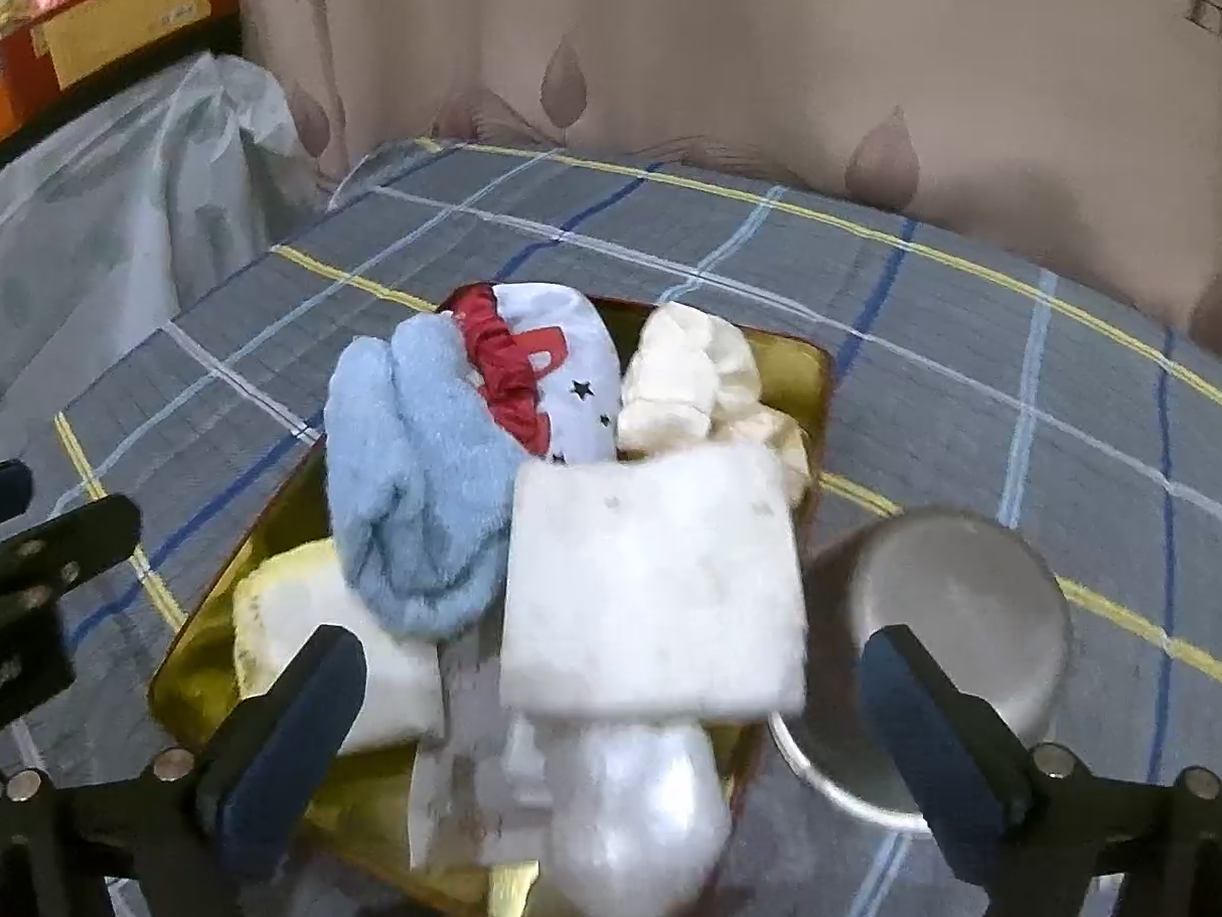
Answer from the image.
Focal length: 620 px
Looking at a transparency of this image from its reverse side, is the gold-lined tray near (356,813) to the right or left?
Right
Suppose a camera move to centre the gold-lined tray near (356,813) is too small. Which side of centre will the gold-lined tray near (356,813) still be on, right or left?
Left
